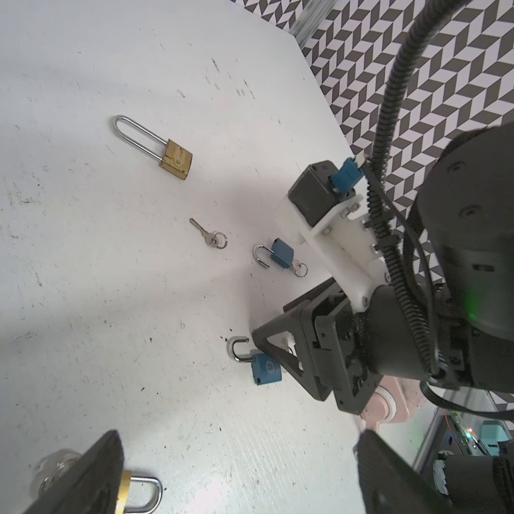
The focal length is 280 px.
Gripper shoves the brass padlock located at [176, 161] sideways, camera view: which way does it go, left or right?
Left.
Once the photo is flipped top to bottom, which side of the frame holds the brass padlock, left or right?
Left.
